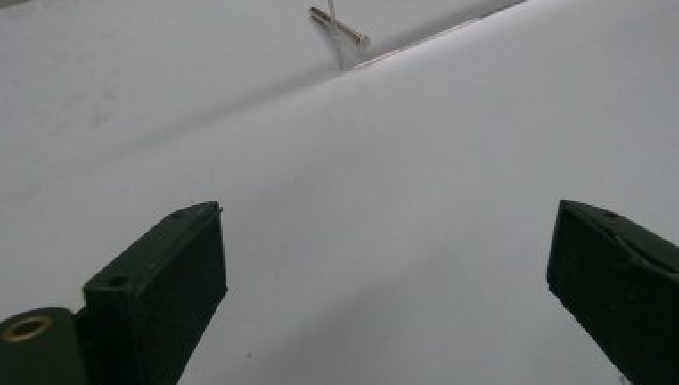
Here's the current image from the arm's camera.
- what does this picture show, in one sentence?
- an open dark gripper over a pale surface, with a small silvery metal pin near the top beside a see-through edge.
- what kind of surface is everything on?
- a plain white or light grey surface
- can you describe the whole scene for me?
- two dark gripper fingers reach in from the lower left and lower right, open with nothing between them. beyond them is a plain whitish surface with soft shadows on it. near the top there's a shiny metal pin or bolt lying next to a thin, clear edge that looks like part of something transparent.
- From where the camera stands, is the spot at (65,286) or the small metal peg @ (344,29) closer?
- the spot at (65,286)
